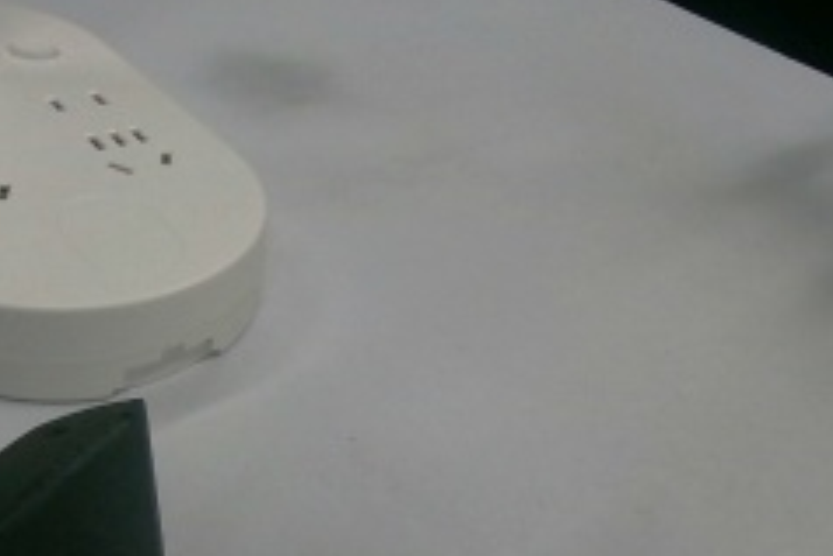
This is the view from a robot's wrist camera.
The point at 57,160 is 3.0 centimetres above the tabletop.
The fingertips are 7.0 centimetres off the tabletop.
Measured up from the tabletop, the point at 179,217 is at 3.0 centimetres.
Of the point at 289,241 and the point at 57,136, the point at 57,136 is higher.
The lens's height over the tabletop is 15.0 centimetres.
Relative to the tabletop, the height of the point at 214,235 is 3.0 centimetres.
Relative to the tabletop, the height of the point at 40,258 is 3.0 centimetres.
